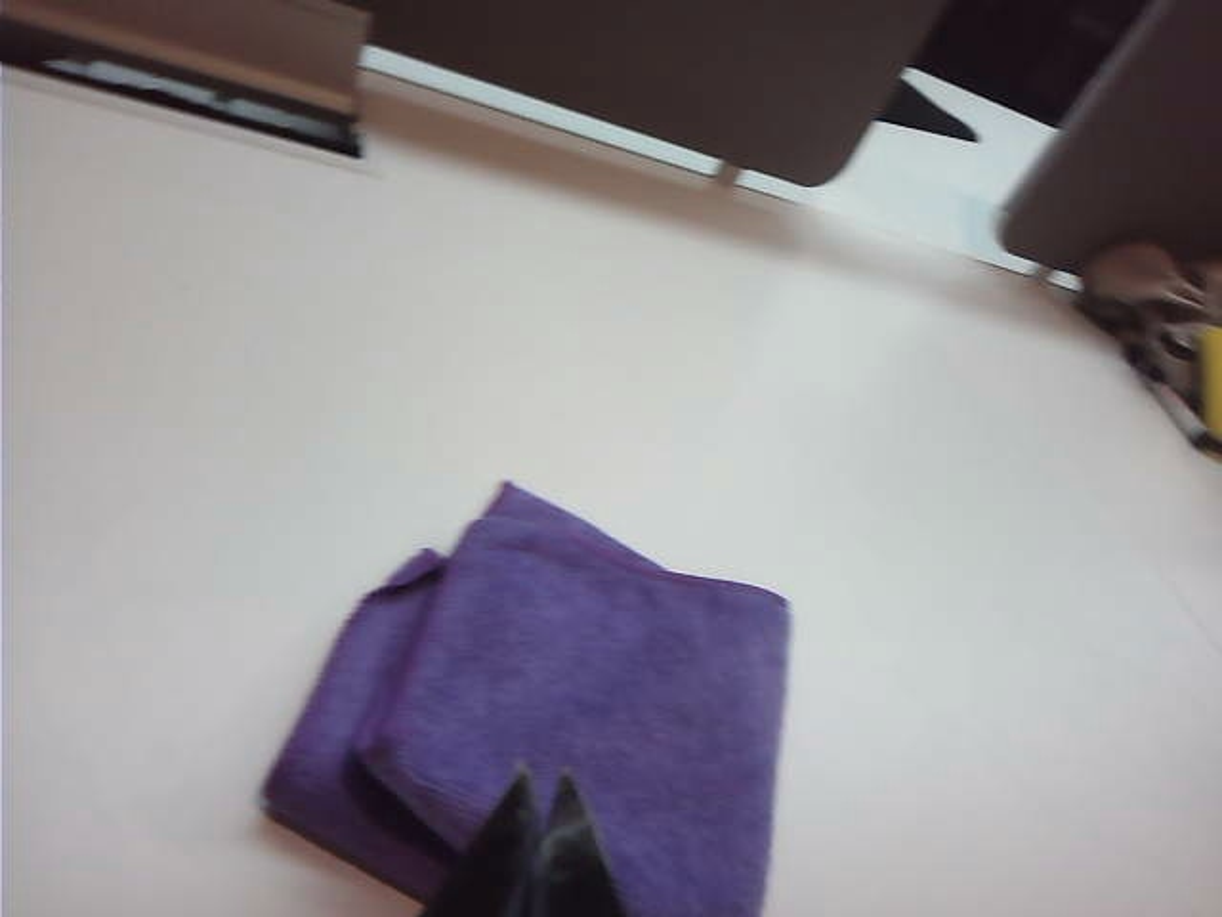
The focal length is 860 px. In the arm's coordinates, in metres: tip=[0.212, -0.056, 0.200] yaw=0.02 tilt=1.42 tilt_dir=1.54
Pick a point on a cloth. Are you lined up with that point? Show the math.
Cloth: at (573, 696)
Spot straight below the gripper: below the picture
Error right in the picture ≈ 0.049 m
Error up in the picture ≈ 0.139 m
Picture right, in the arm's axes = (cos(yaw), sin(yaw)) = (cos(0.02), sin(0.02)) = (1.000, 0.020)
Picture up, in the arm's axes = (-sin(yaw), cos(yaw)) = (-0.020, 1.000)
Move = error right × picture right + error up × picture up = 0.049 × (1.000, 0.020) + 0.139 × (-0.020, 1.000) = (0.046, 0.140) m
Goal = tip + move = (0.212, -0.056) + (0.046, 0.140) = (0.258, 0.084) m
Distance to move = √(0.046² + 0.140²) = 0.147 m
Lined up (within 0.02 m)? 0.147 ≥ 0.02, so no
